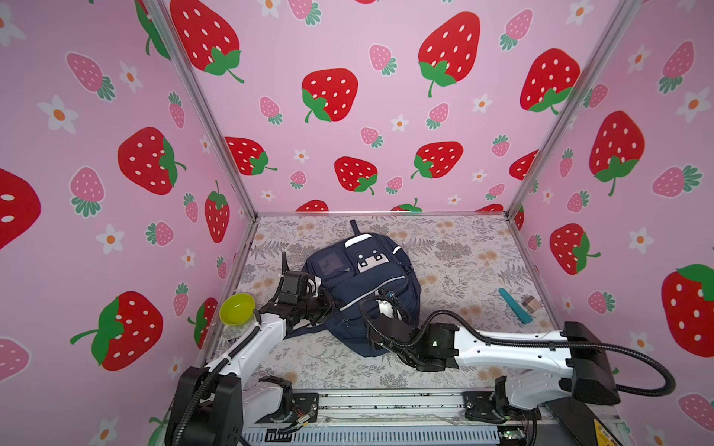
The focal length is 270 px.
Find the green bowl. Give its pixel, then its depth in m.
(234, 309), 0.921 m
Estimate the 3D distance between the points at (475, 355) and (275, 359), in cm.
62.2
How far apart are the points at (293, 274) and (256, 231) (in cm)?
59.4
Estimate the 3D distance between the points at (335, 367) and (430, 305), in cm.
38.0
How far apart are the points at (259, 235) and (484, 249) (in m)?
0.95
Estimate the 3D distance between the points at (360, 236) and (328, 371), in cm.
49.5
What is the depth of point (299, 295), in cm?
70.1
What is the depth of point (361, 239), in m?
1.07
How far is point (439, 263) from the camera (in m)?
1.08
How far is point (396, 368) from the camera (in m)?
0.82
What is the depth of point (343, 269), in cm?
97.5
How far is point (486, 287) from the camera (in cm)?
100.7
